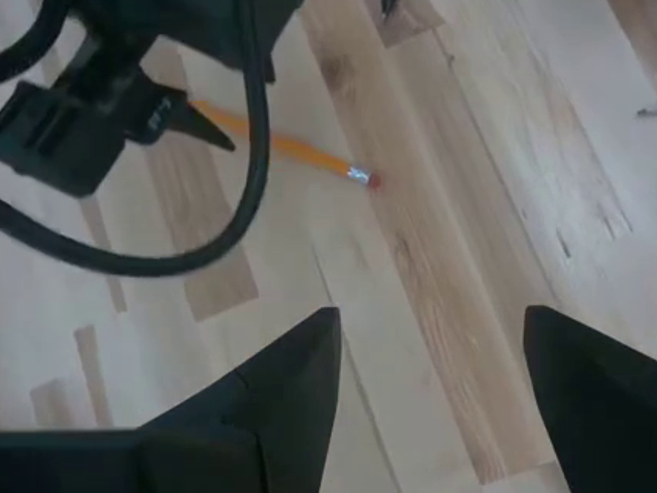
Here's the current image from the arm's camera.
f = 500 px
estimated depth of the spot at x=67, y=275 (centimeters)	36.4
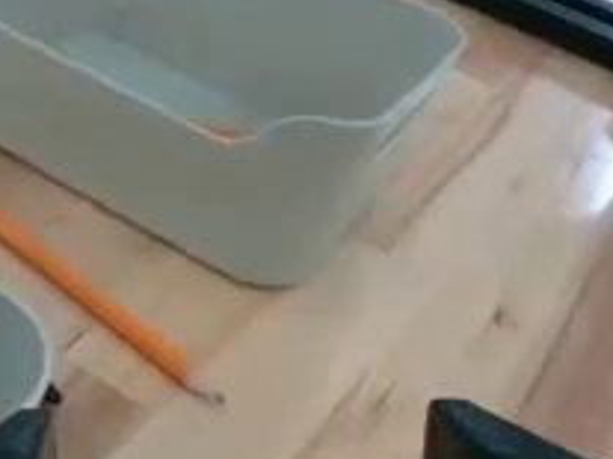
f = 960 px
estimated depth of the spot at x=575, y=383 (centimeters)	38.7
